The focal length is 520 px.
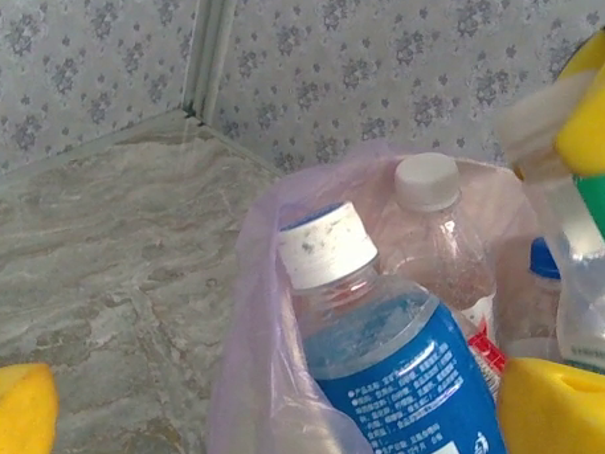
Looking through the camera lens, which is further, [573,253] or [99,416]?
[99,416]

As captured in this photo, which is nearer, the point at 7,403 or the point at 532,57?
the point at 7,403

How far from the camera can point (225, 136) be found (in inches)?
32.91

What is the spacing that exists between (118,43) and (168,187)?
208 mm

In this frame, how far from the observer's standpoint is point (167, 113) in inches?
32.92

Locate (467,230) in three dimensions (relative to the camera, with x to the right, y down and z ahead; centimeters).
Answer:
(9.0, 0.2, 29.0)

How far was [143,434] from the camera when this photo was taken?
433 millimetres

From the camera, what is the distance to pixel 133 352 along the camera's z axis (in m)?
0.486

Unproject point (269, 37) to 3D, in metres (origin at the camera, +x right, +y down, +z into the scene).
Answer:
(-0.051, -0.287, 0.770)

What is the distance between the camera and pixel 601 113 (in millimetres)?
154

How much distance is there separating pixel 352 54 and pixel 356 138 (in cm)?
12.1

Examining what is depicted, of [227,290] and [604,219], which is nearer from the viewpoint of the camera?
[604,219]

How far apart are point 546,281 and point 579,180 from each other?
15.6 centimetres

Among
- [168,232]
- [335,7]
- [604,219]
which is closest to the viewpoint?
[604,219]

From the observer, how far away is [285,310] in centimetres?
17.0

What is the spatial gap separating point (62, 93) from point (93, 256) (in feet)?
0.773

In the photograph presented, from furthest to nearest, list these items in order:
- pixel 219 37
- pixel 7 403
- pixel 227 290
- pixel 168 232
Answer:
pixel 219 37 > pixel 168 232 > pixel 227 290 > pixel 7 403

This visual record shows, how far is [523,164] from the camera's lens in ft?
0.589

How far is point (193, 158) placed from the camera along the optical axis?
2.436 feet

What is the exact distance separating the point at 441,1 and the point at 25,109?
0.525m

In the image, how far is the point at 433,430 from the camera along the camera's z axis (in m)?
0.157

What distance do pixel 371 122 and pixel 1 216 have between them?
1.619 ft

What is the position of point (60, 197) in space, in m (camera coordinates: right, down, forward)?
(-0.293, -0.035, 0.606)
